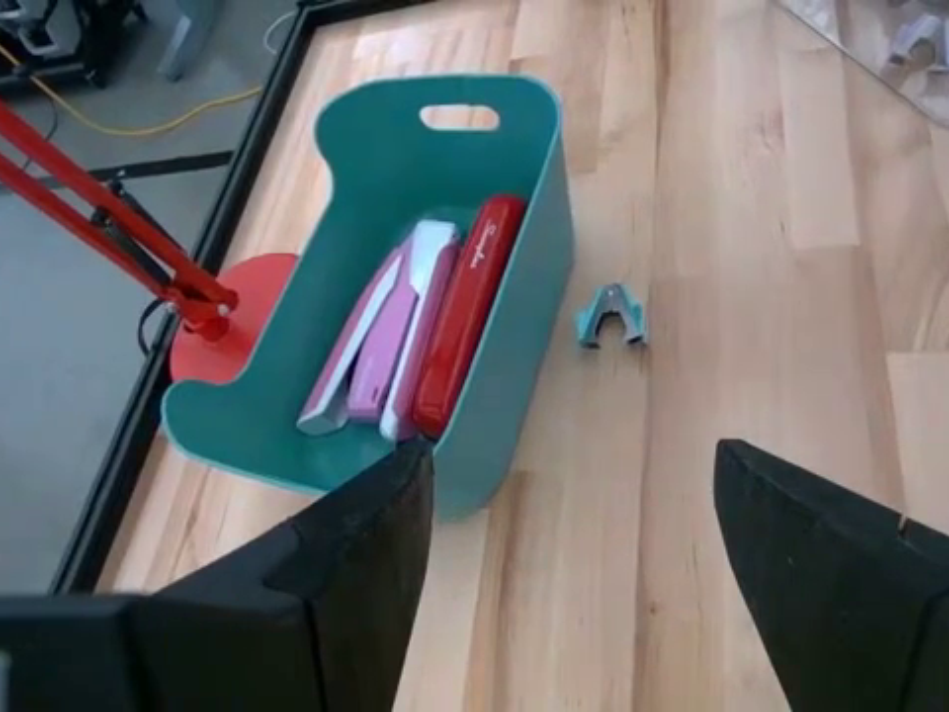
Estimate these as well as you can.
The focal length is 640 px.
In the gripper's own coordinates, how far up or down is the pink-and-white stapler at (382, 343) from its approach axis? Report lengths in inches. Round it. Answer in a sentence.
In the end effector's frame, the vertical correction needed to align with the pink-and-white stapler at (382, 343) is 3 in down.
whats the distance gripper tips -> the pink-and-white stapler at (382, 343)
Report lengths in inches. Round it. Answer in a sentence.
The fingertips are 14 in from the pink-and-white stapler at (382, 343).
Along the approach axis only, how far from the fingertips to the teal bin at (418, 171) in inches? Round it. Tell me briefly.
Roughly 16 in ahead of the tips.
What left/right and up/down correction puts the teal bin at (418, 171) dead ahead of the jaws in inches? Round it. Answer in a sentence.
Jog 4 in to the left and 1 in up.
